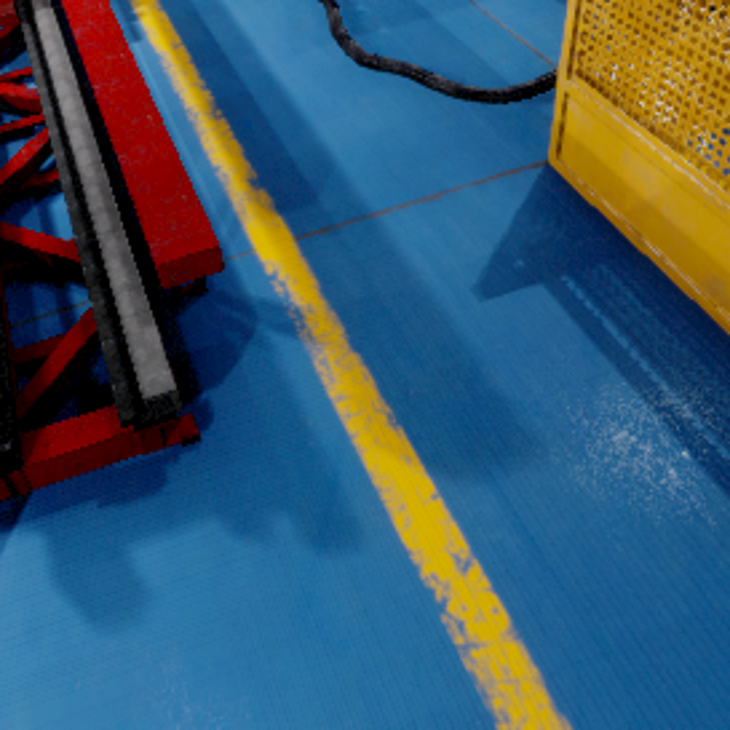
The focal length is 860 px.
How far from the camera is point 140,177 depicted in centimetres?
358

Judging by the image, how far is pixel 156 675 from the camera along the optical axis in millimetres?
2885

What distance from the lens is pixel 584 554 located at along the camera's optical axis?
317 cm

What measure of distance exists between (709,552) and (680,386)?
68cm

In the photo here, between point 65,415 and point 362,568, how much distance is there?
1.38 m

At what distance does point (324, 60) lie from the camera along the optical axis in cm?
527

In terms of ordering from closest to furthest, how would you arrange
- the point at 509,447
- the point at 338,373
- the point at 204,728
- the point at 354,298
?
1. the point at 204,728
2. the point at 509,447
3. the point at 338,373
4. the point at 354,298

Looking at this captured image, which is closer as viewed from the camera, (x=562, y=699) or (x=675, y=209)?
(x=562, y=699)

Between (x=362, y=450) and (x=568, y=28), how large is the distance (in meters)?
2.11

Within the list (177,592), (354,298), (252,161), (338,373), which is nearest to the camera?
(177,592)

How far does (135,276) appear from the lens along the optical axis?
3507 millimetres

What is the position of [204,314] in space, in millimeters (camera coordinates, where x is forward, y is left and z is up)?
(3889, 749, 240)

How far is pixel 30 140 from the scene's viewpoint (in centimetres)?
456

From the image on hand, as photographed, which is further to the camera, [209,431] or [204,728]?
[209,431]

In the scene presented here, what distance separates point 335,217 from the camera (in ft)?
14.1

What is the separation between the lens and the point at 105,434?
3202 mm

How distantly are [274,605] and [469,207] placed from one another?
219 cm

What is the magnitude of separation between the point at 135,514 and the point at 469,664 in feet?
4.11

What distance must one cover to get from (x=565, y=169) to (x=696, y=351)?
1160 mm

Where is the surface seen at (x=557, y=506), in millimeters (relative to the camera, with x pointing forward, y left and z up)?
(3280, -631, -462)

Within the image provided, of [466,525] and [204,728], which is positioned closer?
[204,728]

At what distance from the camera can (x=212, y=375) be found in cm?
366

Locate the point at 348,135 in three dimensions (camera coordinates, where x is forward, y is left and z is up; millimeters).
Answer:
(4741, 101, 1302)
